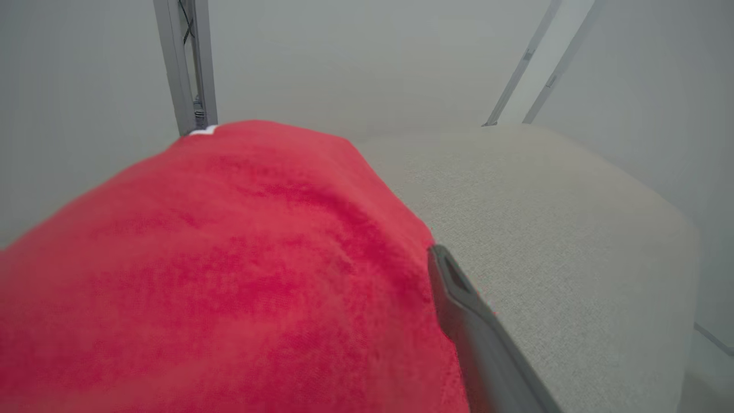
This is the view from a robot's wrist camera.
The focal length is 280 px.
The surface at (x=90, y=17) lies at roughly 35 cm from the camera.
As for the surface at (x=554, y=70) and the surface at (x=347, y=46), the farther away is the surface at (x=554, y=70).
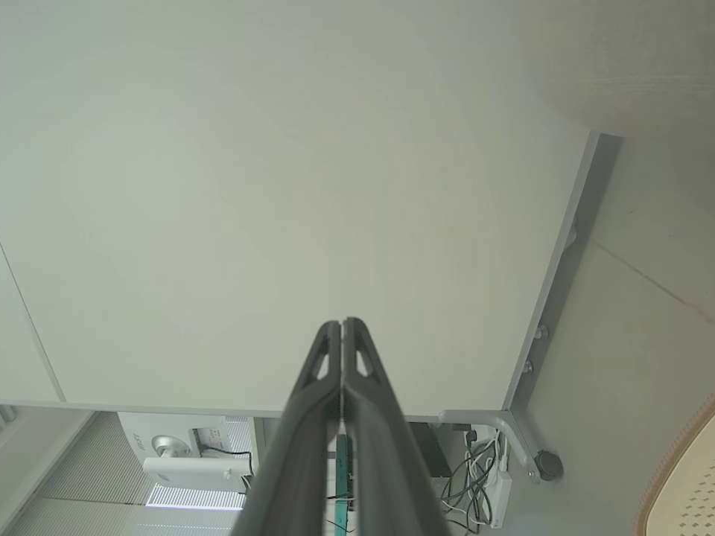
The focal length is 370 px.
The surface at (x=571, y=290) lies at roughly 83 cm from the camera.
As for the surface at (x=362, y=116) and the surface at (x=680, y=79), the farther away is the surface at (x=362, y=116).
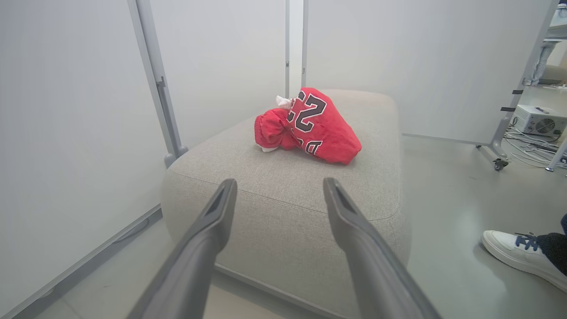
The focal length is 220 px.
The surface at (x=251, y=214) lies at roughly 40 cm from the camera.
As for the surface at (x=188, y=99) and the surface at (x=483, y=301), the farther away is the surface at (x=188, y=99).
